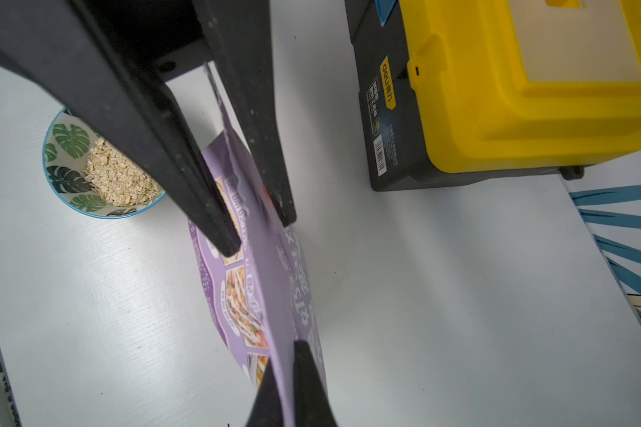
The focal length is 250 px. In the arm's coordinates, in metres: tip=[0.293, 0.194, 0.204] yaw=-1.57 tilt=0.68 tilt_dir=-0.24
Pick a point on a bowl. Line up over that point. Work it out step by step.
Bowl: at (70, 138)
Spot straight below the gripper: (257, 293)
Error right in the image ~ -0.188 m
Error up in the image ~ 0.141 m
Image right, in the arm's axes = (cos(yaw), sin(yaw)) = (cos(-1.57), sin(-1.57)) = (0.001, -1.000)
Image up, in the arm's axes = (-sin(yaw), cos(yaw)) = (1.000, 0.001)
Move = error right * image right + error up * image up = -0.188 * (0.001, -1.000) + 0.141 * (1.000, 0.001) = (0.141, 0.188) m
Goal = tip + move = (0.293, 0.194) + (0.141, 0.188) = (0.434, 0.382) m
Distance to move = sqrt(0.141**2 + 0.188**2) = 0.235 m
Lined up before the move (within 0.02 m)? 0.235 >= 0.02, so no
